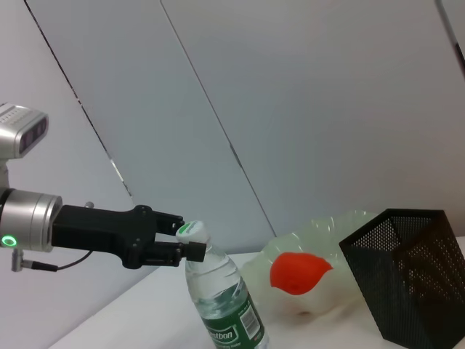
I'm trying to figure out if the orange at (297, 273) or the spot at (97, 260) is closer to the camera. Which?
orange at (297, 273)
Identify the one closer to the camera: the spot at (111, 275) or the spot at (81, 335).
spot at (81, 335)
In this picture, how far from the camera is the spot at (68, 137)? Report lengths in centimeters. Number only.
102.7
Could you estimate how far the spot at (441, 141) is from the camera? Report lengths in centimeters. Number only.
55.5
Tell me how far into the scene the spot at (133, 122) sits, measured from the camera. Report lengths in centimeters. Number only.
96.0
